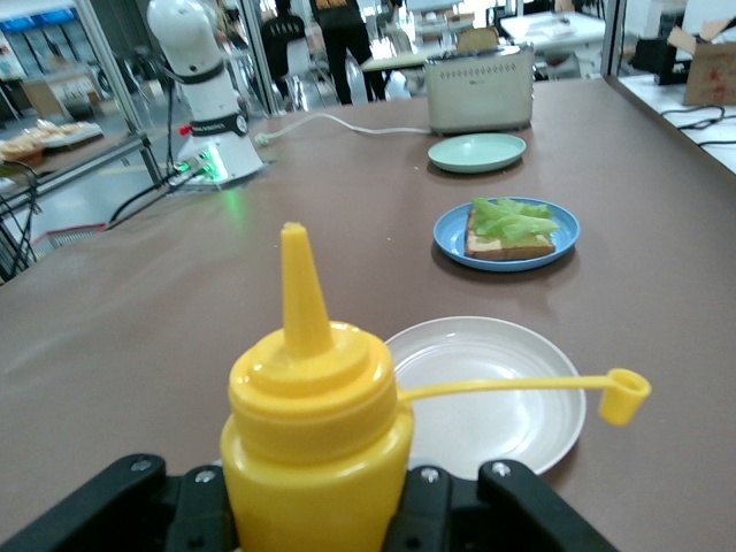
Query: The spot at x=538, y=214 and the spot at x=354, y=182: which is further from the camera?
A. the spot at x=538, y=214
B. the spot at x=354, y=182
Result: B.
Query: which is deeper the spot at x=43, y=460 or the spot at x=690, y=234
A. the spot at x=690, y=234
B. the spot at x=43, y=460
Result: A.
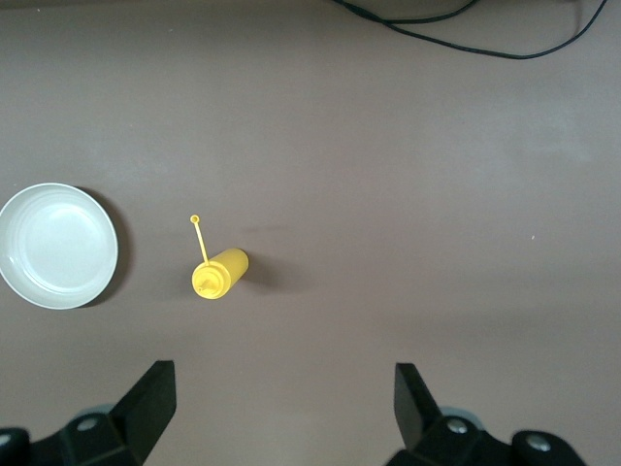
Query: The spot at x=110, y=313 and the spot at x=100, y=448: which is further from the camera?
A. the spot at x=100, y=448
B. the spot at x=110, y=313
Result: B.
